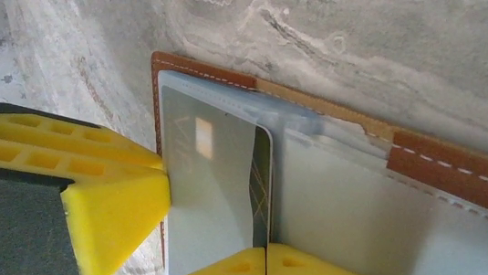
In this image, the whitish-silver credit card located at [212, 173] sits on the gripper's left.
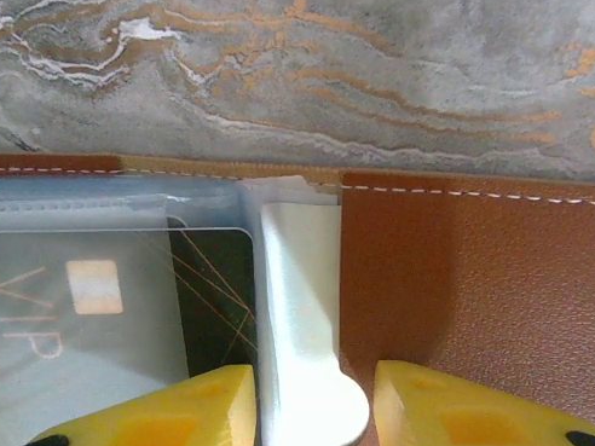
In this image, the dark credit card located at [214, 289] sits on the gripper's left.
